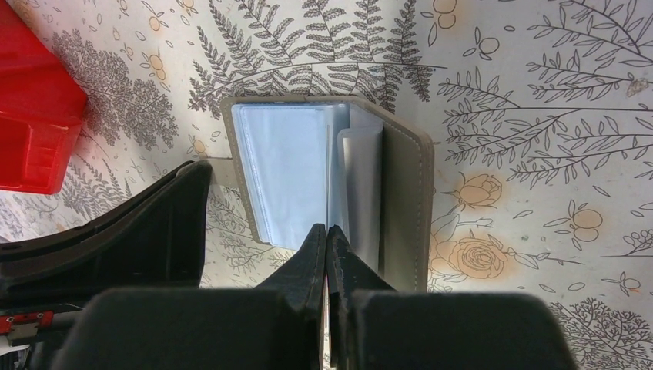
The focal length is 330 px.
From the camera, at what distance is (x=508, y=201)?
154 millimetres

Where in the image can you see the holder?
(405, 193)

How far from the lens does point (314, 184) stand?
0.616 ft

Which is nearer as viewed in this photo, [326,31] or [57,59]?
[326,31]

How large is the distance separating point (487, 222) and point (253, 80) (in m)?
0.15

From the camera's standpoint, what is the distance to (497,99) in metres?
0.14

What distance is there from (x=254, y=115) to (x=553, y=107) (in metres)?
0.14

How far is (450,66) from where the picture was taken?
140mm

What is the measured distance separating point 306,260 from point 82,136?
1.003 ft

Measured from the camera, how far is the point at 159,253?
209 millimetres

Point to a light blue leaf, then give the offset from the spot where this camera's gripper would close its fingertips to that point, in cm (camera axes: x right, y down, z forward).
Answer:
[285,169], offset (-2.5, -2.9, 4.3)

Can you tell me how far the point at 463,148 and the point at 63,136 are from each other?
282 mm

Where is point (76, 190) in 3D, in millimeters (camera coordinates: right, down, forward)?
(-273, 1, 356)

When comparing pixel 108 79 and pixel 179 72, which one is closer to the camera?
pixel 179 72

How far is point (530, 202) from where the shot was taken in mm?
150

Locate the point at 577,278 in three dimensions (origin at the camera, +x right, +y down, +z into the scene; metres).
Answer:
(0.117, 0.042, 0.156)

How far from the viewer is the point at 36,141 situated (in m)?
0.25

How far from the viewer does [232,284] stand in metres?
0.30

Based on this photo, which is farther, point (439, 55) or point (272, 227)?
point (272, 227)
